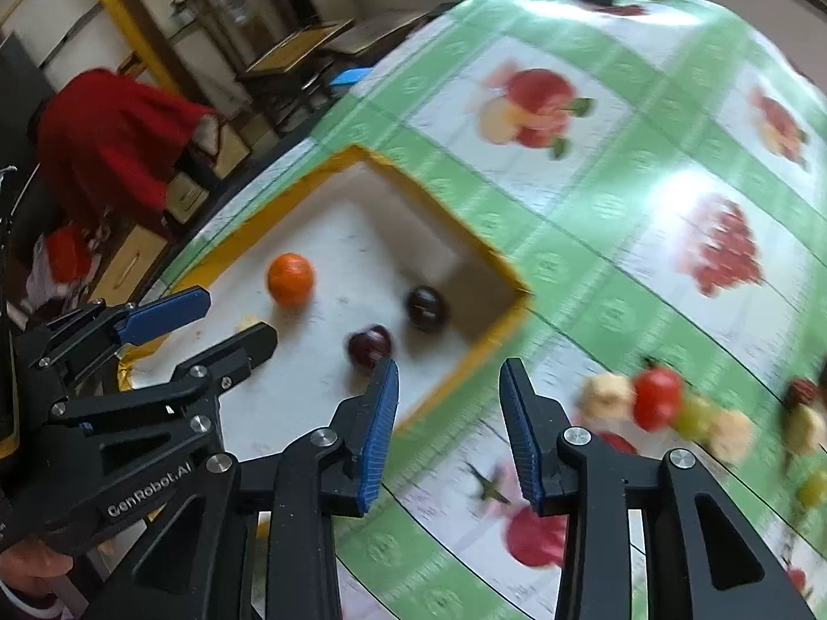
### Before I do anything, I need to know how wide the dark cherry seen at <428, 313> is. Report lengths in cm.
2.3 cm.

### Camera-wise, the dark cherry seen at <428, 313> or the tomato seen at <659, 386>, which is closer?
The tomato.

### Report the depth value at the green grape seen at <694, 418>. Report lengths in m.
0.144 m.

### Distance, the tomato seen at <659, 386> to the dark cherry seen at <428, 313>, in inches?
5.2 in.

